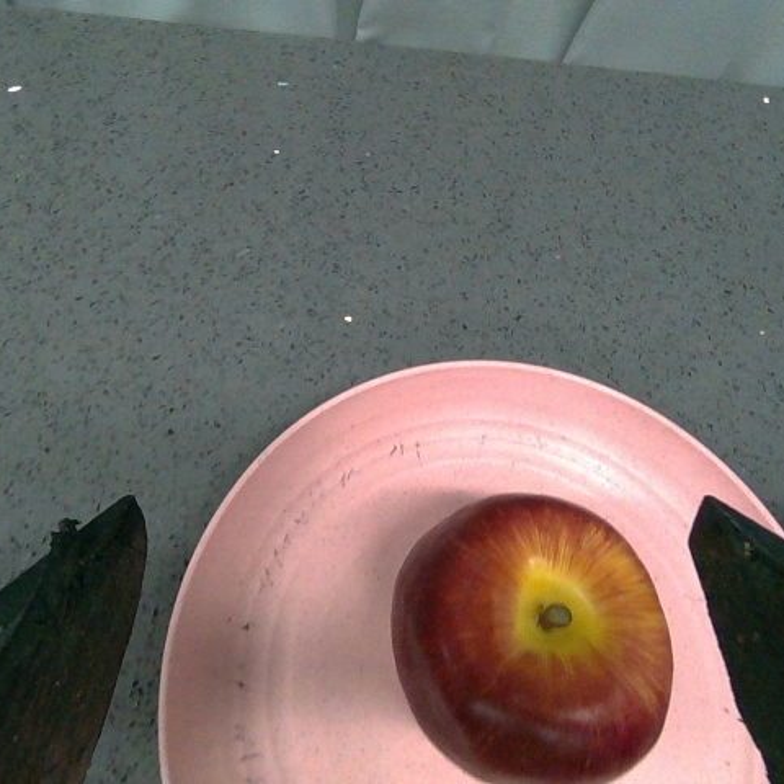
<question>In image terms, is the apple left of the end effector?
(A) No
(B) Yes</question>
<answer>A</answer>
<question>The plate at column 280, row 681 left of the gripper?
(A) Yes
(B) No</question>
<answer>A</answer>
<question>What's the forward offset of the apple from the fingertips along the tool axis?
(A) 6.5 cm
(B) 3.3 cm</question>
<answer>B</answer>
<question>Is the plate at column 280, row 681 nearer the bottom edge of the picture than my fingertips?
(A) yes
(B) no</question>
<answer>A</answer>
